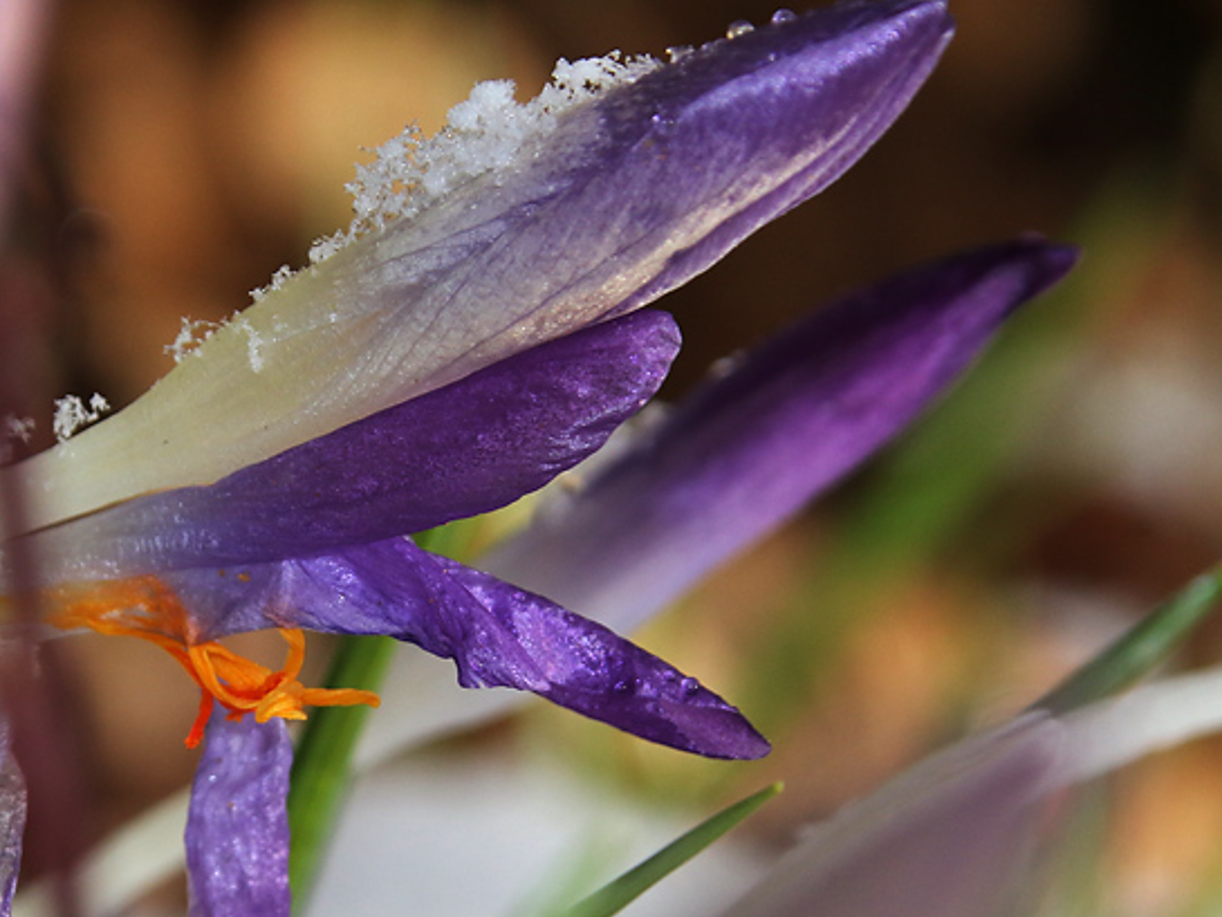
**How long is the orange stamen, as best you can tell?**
1.2 cm

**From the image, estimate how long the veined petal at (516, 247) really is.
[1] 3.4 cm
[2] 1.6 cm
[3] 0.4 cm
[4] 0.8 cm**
[1] 3.4 cm

